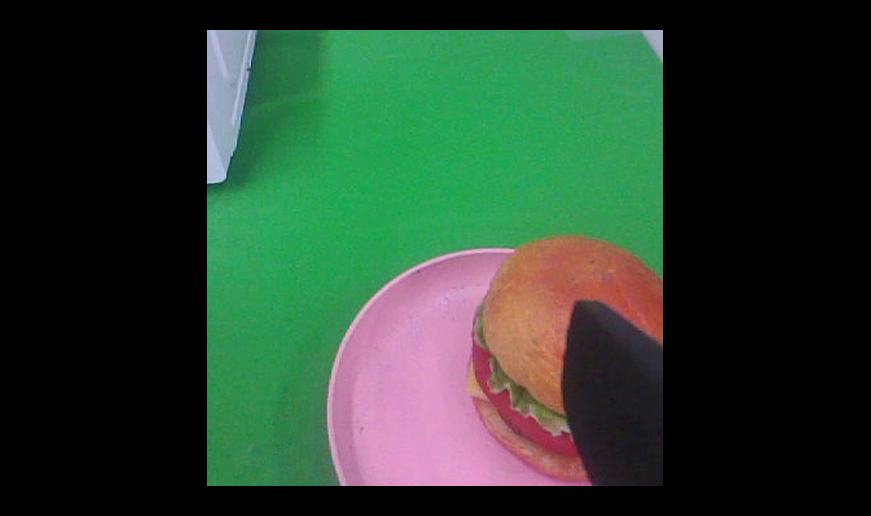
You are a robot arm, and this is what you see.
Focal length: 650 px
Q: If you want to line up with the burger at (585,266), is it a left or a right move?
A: right
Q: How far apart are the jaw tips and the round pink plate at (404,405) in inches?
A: 12
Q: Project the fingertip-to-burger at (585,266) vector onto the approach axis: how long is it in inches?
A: 7
